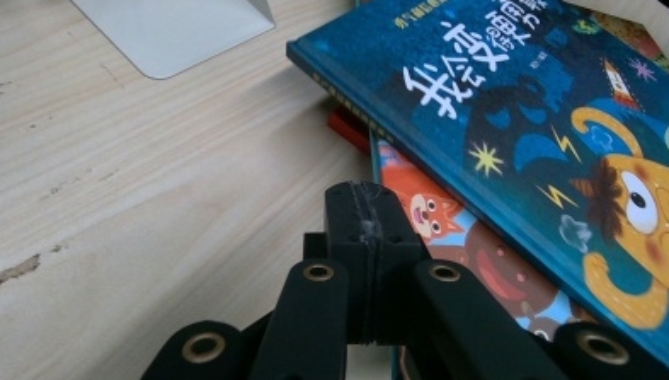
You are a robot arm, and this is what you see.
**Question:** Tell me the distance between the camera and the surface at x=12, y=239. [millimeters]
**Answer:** 134 millimetres

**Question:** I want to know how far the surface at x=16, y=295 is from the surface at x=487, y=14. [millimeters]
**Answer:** 274 millimetres

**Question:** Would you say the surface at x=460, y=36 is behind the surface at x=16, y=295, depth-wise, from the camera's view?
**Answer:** Yes

